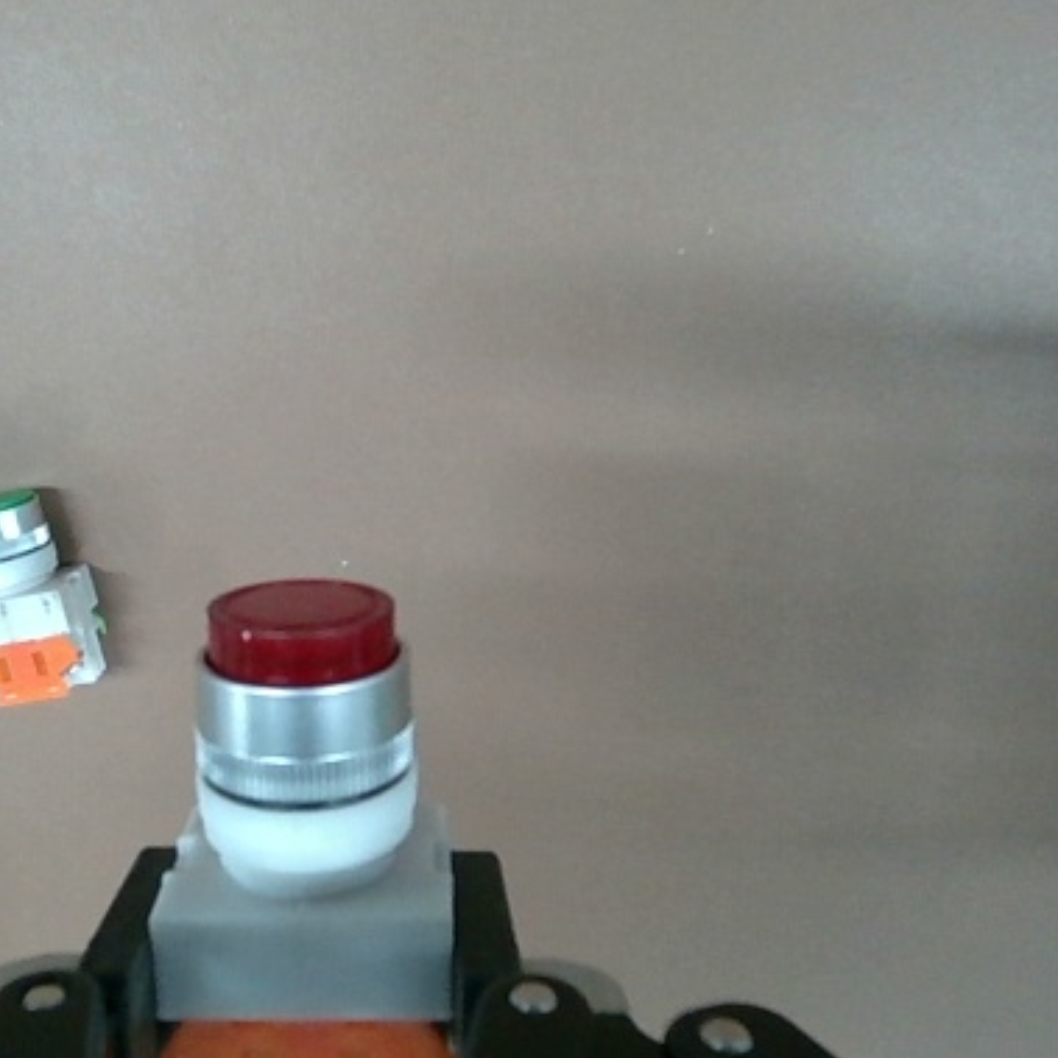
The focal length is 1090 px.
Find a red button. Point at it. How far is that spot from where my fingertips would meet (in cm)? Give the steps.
Where the fingertips would meet: pixel (315, 948), depth ~ 16.4 cm
Red button: pixel (291, 632), depth ~ 12.8 cm
Ahead = object depth - fingertip depth = 12.8 - 16.4 = -3.6 cm
Right of the fingertips ~ 0.0 cm
Down from the fingertips ~ -5.1 cm
Straight-line distance = sqrt(ahead**2 + right**2 + down**2) = sqrt((-3.6)**2 + 0.0**2 + (-5.1)**2) = 6.2 cm
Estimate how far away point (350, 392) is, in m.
0.332
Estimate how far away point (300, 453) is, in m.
0.338
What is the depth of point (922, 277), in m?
0.314
